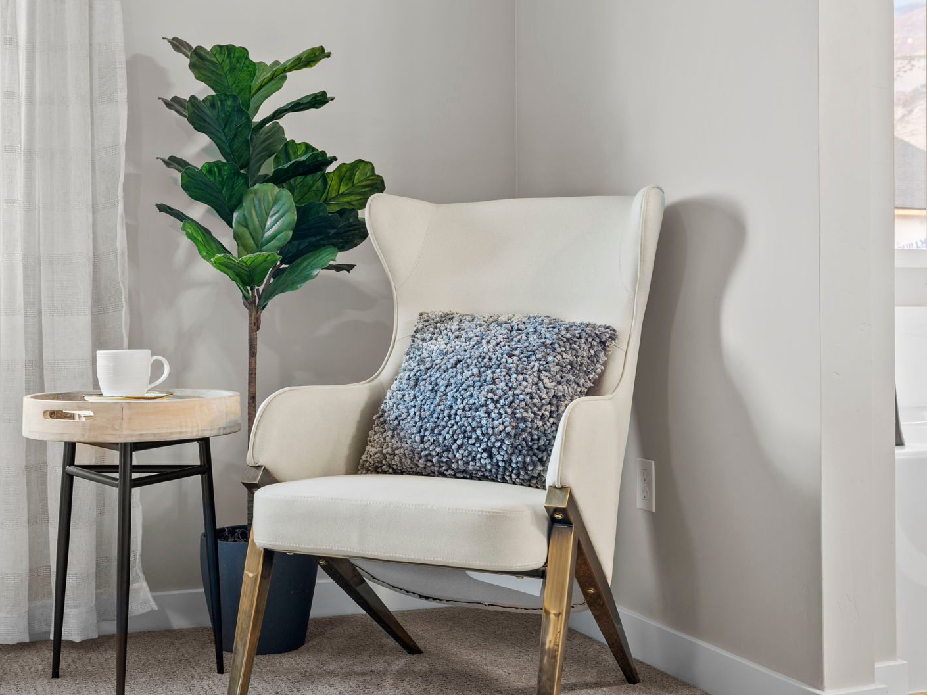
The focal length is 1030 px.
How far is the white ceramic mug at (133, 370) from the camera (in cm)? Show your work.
Opposite edges: (96, 373), (169, 373)
True size ≈ 14.4 cm
Apparent size = 169 - 96 = 73 px
Distance = focal length * true size / apparent size = 1030 * 14.4 / 73 = 203.2 cm
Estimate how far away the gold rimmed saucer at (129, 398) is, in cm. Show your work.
Opposite edges: (84, 399), (173, 394)
True size ≈ 17.3 cm
Apparent size = sqrt((173 - 84)^2 + (399 - 394)^2) = 89 px
Distance = focal length * true size / apparent size = 1030 * 17.3 / 89 = 200.2 cm
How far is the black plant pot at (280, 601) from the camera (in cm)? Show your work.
Opposite edges: (230, 526), (230, 650)
True size ≈ 27.8 cm
Apparent size = 650 - 526 = 124 px
Distance = focal length * true size / apparent size = 1030 * 27.8 / 124 = 230.9 cm
